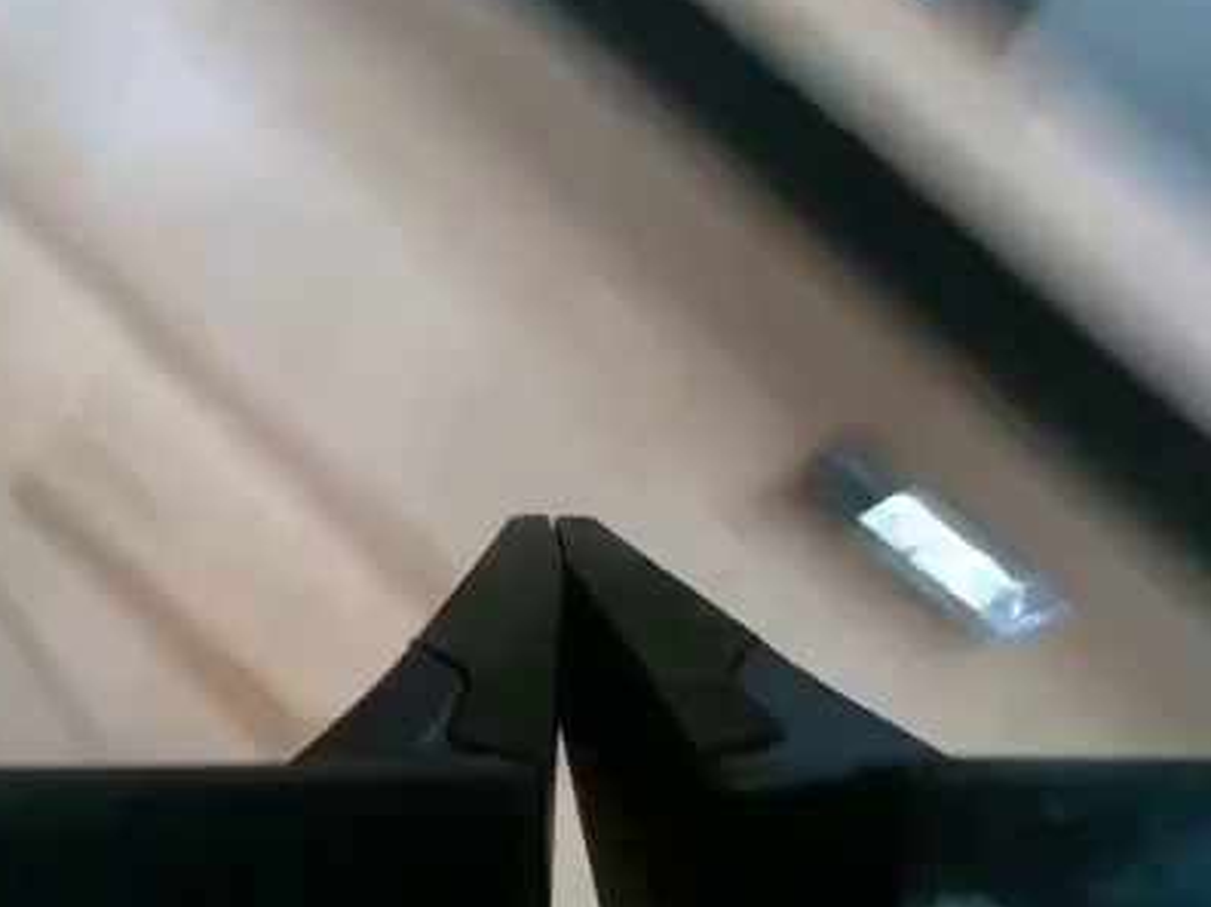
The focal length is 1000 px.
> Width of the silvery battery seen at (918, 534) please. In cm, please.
It measures about 1.4 cm.
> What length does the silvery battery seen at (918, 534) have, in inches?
1.8 in or so.
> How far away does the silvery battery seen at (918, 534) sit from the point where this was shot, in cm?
Approximately 16.9 cm.
